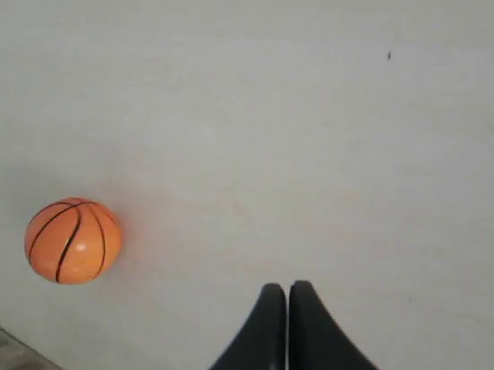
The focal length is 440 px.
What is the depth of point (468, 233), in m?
0.217
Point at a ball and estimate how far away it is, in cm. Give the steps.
Position in the image: (73, 239)
Edges: (74, 198), (74, 283)
Size in pixels = 283 - 198 = 85 px
Actual size ~ 5.9 cm
Distance = focal length * actual size / size in pixels = 440 * 5.9 / 85 = 30.5 cm
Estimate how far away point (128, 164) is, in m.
0.334
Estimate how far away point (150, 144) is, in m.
0.323
